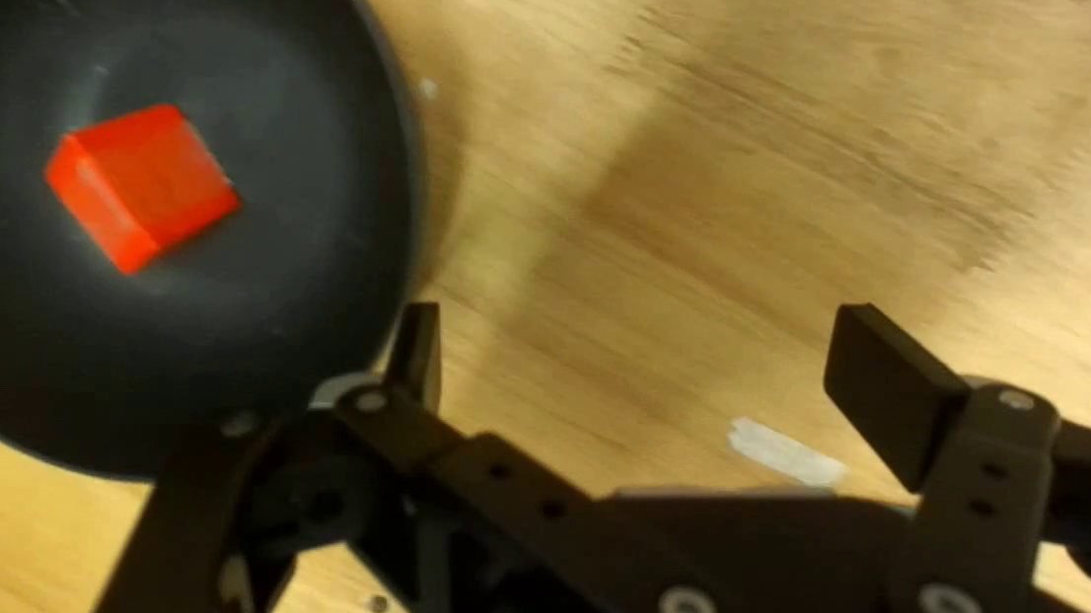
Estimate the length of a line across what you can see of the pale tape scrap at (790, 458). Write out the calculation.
Physical span ≈ 4.2 cm
Opposite edges: (729, 429), (839, 482)
Apparent span = √((839 − 729)² + (482 − 429)²) = 122 px
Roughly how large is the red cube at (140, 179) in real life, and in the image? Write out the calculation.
Physical span ≈ 4.6 cm
Opposite edges: (78, 221), (202, 139)
Apparent span = √((202 − 78)² + (221 − 139)²) = 149 px
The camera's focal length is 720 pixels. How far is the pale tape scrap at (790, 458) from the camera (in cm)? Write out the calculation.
Depth = focal length × physical span / apparent span = 720 × 4.2 / 122 = 24.8 cm
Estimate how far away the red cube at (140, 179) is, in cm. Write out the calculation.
Depth = focal length × physical span / apparent span = 720 × 4.6 / 149 = 22.2 cm
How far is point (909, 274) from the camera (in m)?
0.228
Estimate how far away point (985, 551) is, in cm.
7.5
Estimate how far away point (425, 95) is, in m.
0.233
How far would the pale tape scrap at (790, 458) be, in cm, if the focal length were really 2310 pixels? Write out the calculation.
Depth = focal length × physical span / apparent span = 2310 × 4.2 / 122 = 79.5 cm
